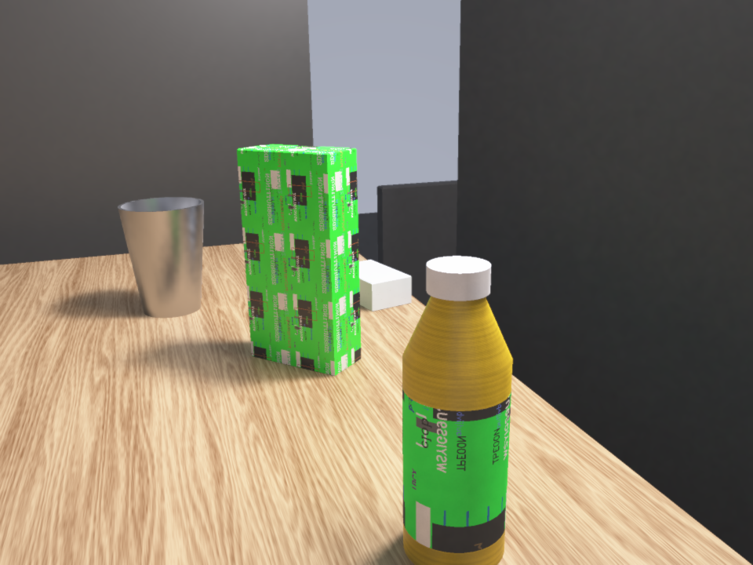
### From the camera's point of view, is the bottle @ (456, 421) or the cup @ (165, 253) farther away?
The cup

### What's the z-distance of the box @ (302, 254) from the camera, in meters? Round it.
About 0.56m

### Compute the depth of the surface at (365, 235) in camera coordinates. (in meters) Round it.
About 4.77m

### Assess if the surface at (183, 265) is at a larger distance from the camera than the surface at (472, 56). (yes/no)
No

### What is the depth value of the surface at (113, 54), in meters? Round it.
About 1.07m

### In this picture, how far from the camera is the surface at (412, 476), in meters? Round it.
About 0.34m

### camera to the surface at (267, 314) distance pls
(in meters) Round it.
About 0.60m

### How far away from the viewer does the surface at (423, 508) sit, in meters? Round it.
About 0.34m

